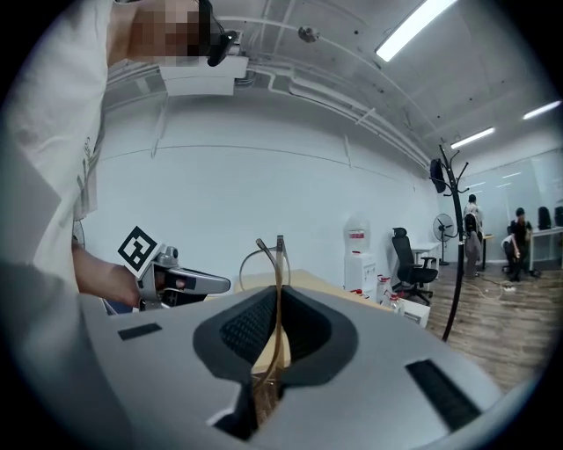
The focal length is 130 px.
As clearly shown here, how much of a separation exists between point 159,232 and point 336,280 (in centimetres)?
204.3

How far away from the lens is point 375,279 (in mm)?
1350

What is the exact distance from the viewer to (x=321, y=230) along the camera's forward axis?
1533mm

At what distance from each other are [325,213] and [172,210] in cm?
169.6

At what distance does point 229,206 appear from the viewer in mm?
1265

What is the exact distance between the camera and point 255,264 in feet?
4.127

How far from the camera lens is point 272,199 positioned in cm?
140.6

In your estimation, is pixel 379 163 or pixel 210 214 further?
pixel 379 163

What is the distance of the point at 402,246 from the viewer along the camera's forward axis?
1.657 metres

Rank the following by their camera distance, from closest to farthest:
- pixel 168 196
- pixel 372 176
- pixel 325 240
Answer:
pixel 168 196 → pixel 325 240 → pixel 372 176

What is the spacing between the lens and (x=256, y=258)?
4.160 feet

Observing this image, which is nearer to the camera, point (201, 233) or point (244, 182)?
point (201, 233)

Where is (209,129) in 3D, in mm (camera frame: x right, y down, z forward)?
(-887, -1112, 1294)

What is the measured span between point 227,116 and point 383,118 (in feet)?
7.495

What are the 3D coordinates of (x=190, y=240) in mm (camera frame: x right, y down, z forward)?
(-885, 184, 1110)

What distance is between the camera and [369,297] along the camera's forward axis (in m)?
1.298

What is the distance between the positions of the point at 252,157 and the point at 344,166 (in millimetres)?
1335
